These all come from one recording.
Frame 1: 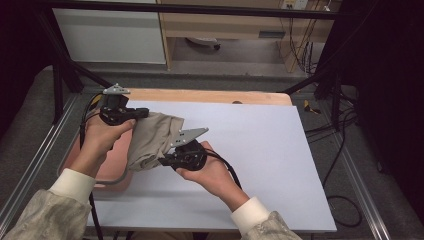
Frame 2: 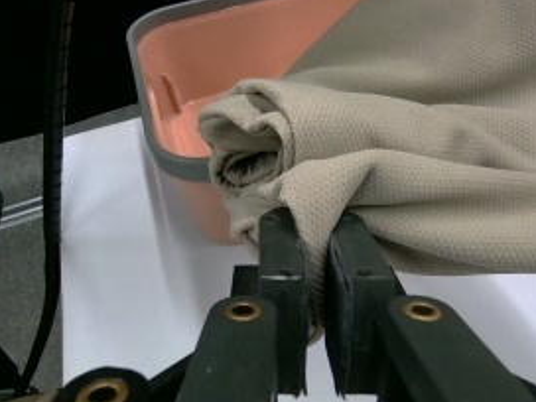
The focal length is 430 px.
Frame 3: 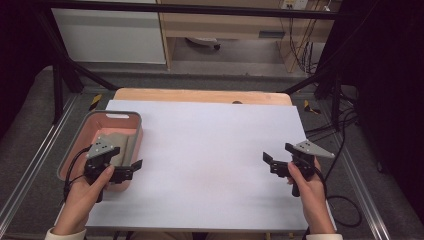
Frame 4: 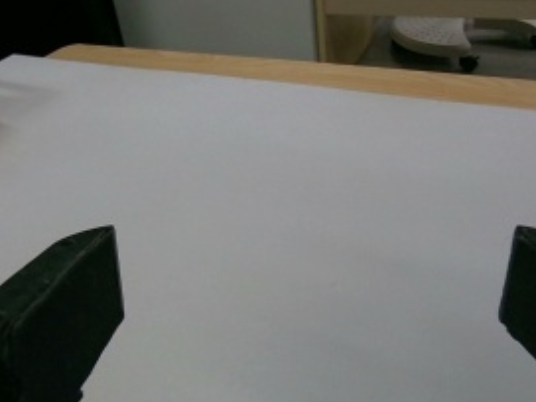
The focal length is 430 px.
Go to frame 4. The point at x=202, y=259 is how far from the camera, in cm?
Close to 27.3 cm.

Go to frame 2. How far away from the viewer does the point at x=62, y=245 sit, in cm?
Roughly 31.6 cm.

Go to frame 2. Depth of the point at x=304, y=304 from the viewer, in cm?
Its depth is about 7.7 cm.

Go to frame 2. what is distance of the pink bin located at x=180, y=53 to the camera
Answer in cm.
The pink bin located at x=180, y=53 sits about 36.9 cm away.

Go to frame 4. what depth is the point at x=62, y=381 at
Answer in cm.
The point at x=62, y=381 sits about 6.9 cm away.

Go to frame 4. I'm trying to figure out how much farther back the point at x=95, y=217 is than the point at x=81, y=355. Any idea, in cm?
24.4 cm behind.

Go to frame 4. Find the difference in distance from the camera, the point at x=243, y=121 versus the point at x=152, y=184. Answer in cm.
About 5.5 cm.

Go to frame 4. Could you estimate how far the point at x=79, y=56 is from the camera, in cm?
Looks like 65.7 cm.

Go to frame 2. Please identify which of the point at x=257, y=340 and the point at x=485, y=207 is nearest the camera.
The point at x=257, y=340 is the nearer one.

